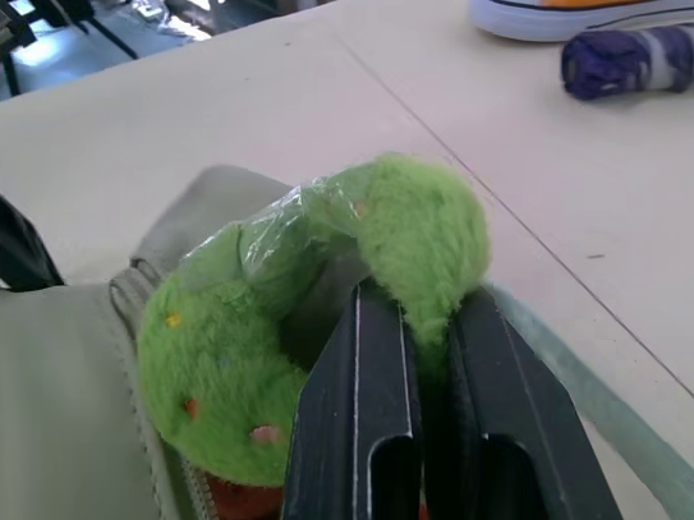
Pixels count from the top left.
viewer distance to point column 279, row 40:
52.9 cm
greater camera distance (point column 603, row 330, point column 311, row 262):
Point column 603, row 330
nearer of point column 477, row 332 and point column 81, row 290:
Point column 477, row 332
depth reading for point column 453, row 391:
6.6 cm
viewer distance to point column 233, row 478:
8.8 cm
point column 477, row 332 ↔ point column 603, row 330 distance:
22.7 cm
